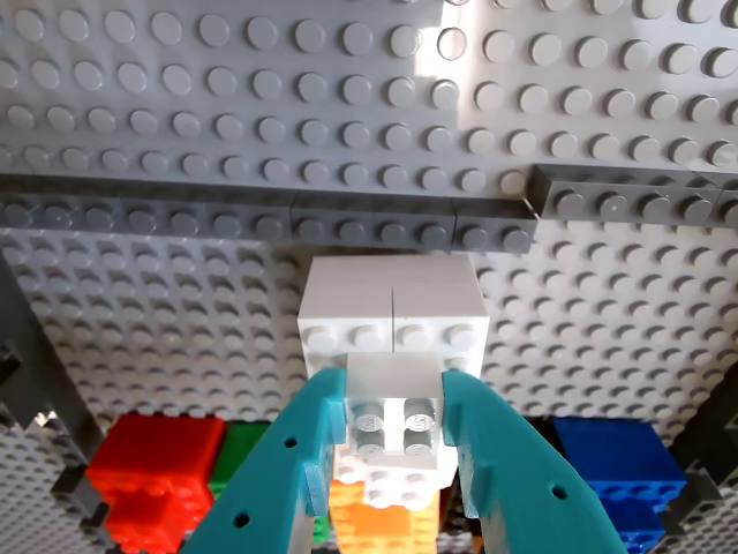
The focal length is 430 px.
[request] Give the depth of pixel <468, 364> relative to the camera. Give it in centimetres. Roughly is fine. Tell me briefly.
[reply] Looks like 8 cm.
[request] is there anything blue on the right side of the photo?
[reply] yes, there are blue bricks near the lower right.
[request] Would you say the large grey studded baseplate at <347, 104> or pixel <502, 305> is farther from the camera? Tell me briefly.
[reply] Pixel <502, 305>, I'd say.
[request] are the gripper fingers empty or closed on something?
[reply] they're closed on a small pale brick.
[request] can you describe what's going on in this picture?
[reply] a teal gripper is reaching over a grey studded baseplate and has a small pale brick between its fingers. there are white bricks just beyond it, with red, green, orange and blue ones lower down. dark grey bricks form borders across the baseplate.
